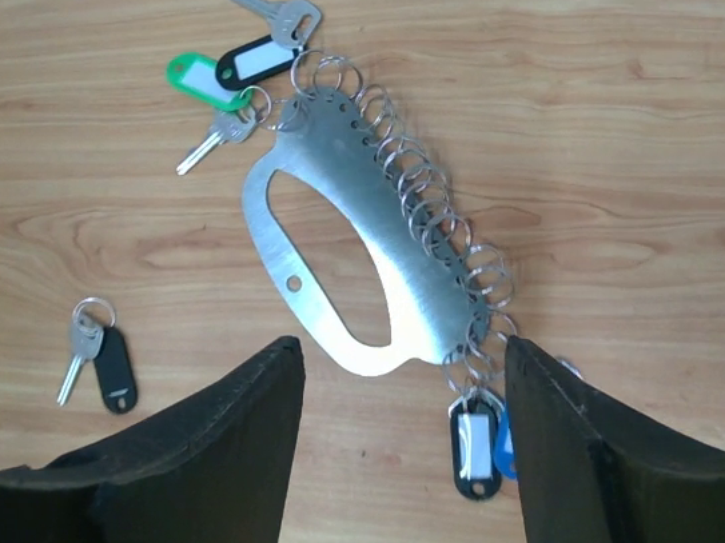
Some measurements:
<question>If the gripper were to line up with the grey coil, would it shift left or right?</question>
<answer>right</answer>
<question>Check whether the silver key at x=286, y=14 sits less than 4 inches away from the jaw tips.</question>
<answer>No</answer>
<question>Let me know the depth of the grey coil. In inches, please. Just the number.</question>
<answer>10.7</answer>
